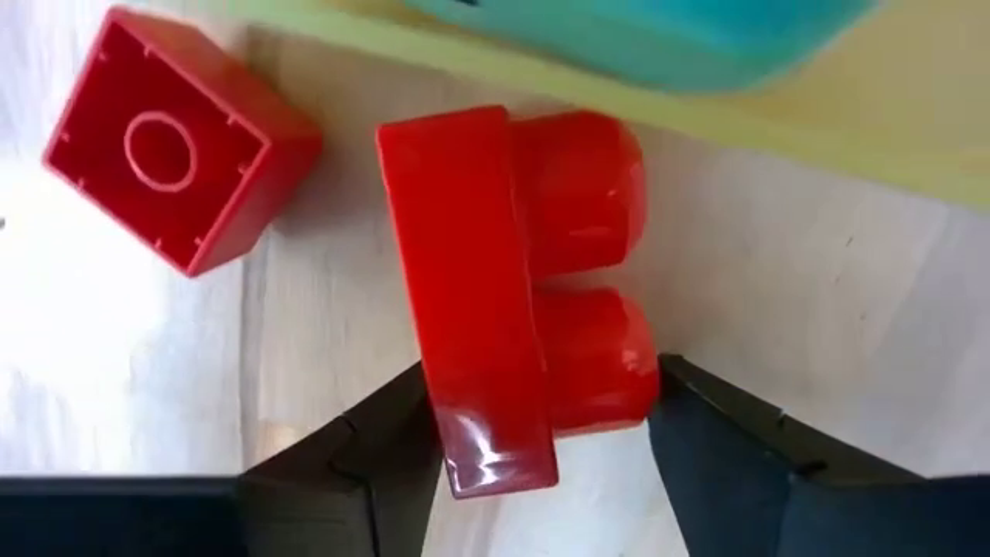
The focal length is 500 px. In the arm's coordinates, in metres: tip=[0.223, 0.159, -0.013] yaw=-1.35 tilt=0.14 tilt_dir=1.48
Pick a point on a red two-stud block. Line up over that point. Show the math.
Red two-stud block: pixel (518, 279)
Spot straight below the gripper: (545, 370)
Gap right in the image ~ -0.003 m
Gap up in the image ~ 0.029 m
Image right, in the arm's axes = (cos(yaw), sin(yaw)) = (cos(-1.35), sin(-1.35)) = (0.219, -0.976)
Image up, in the arm's axes = (-sin(yaw), cos(yaw)) = (0.976, 0.219)
Move = gap right * image right + gap up * image up = -0.003 * (0.219, -0.976) + 0.029 * (0.976, 0.219) = (0.028, 0.009) m
Goal = tip + move = (0.223, 0.159) + (0.028, 0.009) = (0.251, 0.168) m
Distance to move = sqrt(0.028**2 + 0.009**2) = 0.029 m
Lined up before moving (within 0.02 m)? 0.029 >= 0.02, so no
